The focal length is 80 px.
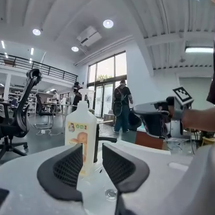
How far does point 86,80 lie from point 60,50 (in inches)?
132.10

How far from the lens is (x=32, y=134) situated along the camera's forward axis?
1.182 metres

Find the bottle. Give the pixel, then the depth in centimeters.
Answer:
(81, 127), 22.0 centimeters

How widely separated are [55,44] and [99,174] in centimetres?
734.0

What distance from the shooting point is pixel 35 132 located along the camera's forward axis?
1350 mm

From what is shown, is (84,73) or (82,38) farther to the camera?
(84,73)

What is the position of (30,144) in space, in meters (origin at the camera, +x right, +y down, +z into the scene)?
(-1.246, 0.660, 0.846)

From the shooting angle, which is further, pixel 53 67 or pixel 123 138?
pixel 53 67

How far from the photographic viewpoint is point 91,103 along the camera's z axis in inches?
224.91

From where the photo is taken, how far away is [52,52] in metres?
4.229

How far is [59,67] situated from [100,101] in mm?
4420

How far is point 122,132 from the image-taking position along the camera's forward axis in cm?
272.0

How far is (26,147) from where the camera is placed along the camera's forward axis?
2.376 feet

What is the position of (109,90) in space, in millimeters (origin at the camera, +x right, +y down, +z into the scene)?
(131, -1085, 5004)

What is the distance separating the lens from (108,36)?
4.139 metres

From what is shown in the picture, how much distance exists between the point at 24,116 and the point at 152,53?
357.7cm

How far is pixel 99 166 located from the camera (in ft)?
0.994

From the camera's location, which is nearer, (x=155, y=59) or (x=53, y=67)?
(x=155, y=59)
